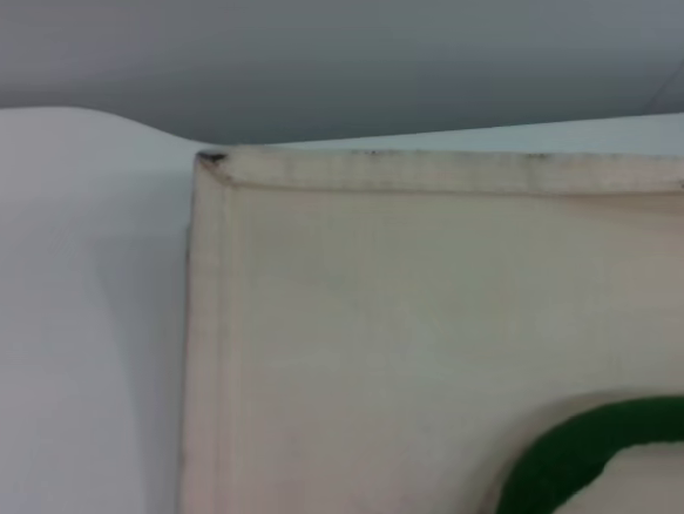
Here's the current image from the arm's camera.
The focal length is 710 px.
> how far away is point x=176, y=100 from the camera in this shot
12.1 inches
> I'm trying to tell which is farther from the camera, point x=546, y=94 or point x=178, y=252.
Point x=546, y=94
> How far is point x=126, y=73 from where the picture was taken?
11.3 inches
